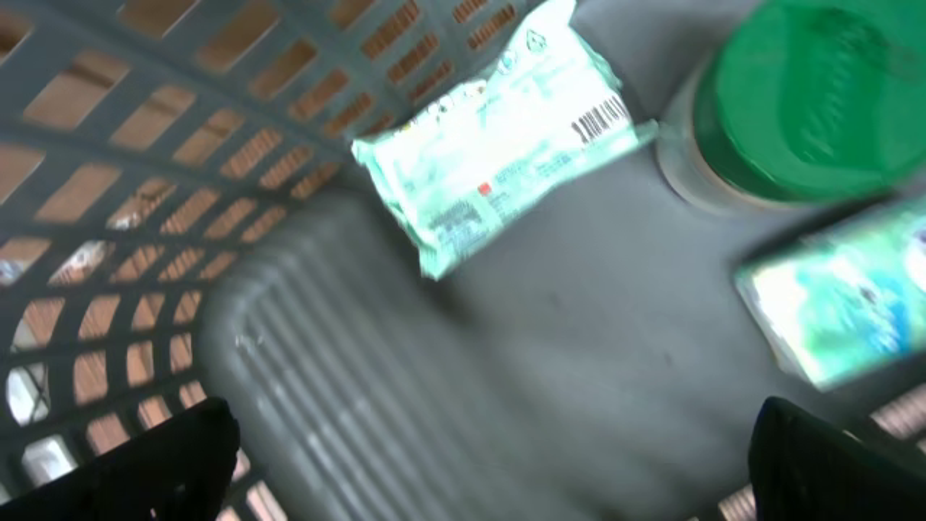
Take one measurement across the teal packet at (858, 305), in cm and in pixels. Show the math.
True size ≈ 5.6 cm
Edge pixels: (826, 231), (884, 365)
Apparent size = √((884 - 826)² + (365 - 231)²) = 146 px
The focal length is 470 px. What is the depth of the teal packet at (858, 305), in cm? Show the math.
Depth = focal length × true size / apparent size = 470 × 5.6 / 146 = 18.0 cm
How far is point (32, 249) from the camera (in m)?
0.154
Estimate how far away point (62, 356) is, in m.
0.191
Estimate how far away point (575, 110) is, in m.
0.208
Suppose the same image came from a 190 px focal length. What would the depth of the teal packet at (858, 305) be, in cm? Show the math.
Depth = focal length × true size / apparent size = 190 × 5.6 / 146 = 7.3 cm
